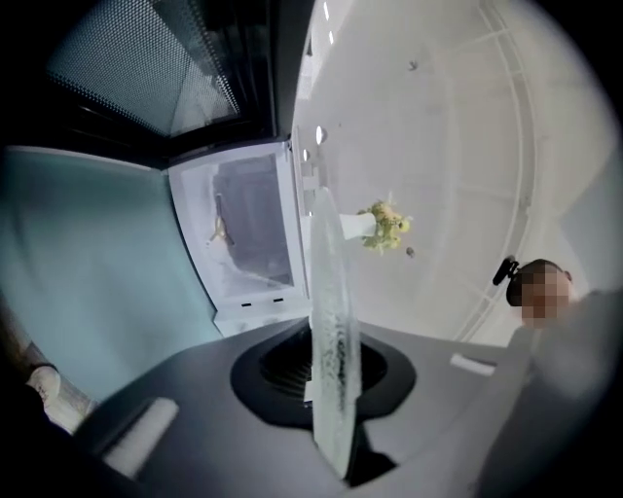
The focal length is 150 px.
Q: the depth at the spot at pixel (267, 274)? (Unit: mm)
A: The depth is 324 millimeters.
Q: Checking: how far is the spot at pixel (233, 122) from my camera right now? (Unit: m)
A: Somewhere near 0.132 meters.
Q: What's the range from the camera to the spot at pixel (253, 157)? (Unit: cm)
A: Somewhere near 22.5 centimeters.
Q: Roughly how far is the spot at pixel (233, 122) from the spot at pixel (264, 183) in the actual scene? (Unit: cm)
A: Roughly 12.2 centimeters in a straight line.
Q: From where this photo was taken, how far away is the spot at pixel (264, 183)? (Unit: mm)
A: It's about 248 millimeters away.
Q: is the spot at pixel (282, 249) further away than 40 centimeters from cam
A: no
